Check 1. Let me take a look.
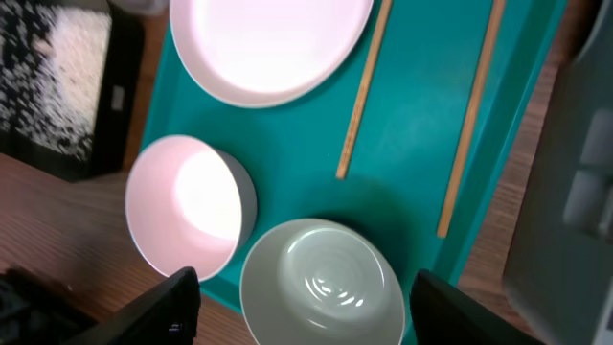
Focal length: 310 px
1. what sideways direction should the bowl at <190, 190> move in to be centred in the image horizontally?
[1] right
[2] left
1
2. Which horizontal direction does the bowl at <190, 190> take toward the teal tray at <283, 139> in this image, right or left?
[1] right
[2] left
1
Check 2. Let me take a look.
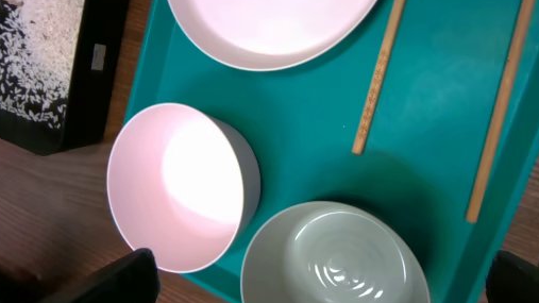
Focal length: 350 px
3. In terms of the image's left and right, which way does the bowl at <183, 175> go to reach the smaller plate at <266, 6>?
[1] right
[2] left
1
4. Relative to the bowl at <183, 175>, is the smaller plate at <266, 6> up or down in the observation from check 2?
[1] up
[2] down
1
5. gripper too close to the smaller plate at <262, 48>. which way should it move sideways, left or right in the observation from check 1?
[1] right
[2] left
1
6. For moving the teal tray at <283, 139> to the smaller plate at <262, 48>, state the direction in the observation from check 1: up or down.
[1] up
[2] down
1
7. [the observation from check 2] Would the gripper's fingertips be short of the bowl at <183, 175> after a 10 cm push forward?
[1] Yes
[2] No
1
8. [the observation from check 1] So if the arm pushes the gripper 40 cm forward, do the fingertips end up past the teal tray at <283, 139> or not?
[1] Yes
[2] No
1
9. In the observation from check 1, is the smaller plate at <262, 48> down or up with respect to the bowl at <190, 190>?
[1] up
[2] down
1
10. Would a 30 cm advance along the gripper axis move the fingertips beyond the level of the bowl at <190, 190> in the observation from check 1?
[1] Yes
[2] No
1
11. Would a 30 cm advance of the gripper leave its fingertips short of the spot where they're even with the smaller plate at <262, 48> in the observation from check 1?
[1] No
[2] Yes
1
